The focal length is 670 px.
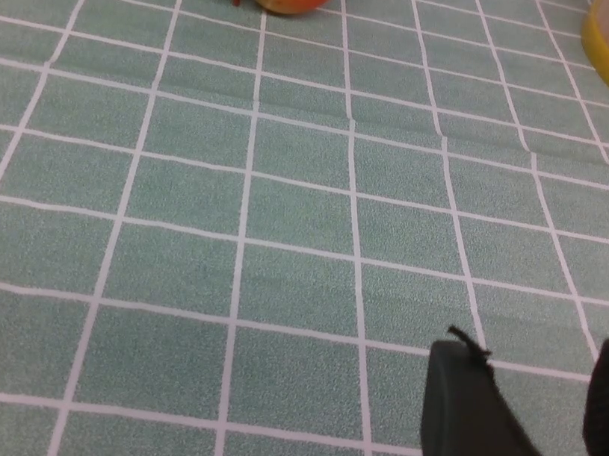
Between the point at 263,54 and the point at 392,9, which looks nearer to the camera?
the point at 263,54

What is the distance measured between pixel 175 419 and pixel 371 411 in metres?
0.067

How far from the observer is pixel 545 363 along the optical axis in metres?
0.271

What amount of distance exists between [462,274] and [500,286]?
0.017 metres

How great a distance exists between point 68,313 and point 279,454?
86 millimetres

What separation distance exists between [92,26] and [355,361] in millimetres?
219

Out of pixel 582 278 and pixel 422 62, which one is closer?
pixel 582 278

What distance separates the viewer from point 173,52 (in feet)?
1.127

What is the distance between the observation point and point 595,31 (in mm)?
451

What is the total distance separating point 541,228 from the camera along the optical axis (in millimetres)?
325

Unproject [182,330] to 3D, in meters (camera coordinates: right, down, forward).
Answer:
(-0.043, 0.036, 0.237)

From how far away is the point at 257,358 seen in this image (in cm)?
23.8

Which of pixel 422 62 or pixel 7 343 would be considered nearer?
pixel 7 343

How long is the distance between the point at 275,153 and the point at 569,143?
0.173 m

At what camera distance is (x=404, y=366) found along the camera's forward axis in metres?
0.252

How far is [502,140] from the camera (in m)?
0.365

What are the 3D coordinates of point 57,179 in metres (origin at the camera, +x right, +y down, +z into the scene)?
(-0.099, -0.020, 0.268)

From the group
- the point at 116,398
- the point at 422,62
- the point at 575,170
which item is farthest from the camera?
the point at 422,62

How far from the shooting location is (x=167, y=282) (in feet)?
0.817

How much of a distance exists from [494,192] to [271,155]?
0.365 feet

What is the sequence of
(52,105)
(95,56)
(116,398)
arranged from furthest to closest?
1. (95,56)
2. (52,105)
3. (116,398)

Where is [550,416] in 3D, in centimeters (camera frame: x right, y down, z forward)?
(9.0, 6.9, 25.5)

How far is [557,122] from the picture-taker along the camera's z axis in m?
0.390
